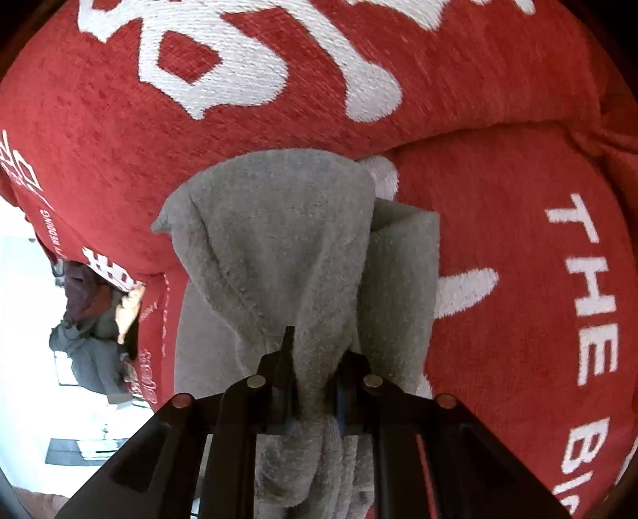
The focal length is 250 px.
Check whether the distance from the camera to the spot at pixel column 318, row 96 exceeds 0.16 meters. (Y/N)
N.
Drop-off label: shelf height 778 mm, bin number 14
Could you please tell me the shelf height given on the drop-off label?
The shelf height on the label is 778 mm.
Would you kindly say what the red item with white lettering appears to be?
A blanket or similar fabric
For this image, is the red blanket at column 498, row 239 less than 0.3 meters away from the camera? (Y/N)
Y.
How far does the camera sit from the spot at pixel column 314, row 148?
About 0.12 meters.
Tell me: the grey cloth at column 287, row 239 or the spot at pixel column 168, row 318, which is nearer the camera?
The grey cloth at column 287, row 239.
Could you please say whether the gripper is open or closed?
Closed on the cloth
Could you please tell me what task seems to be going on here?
Picking up or handling a cloth
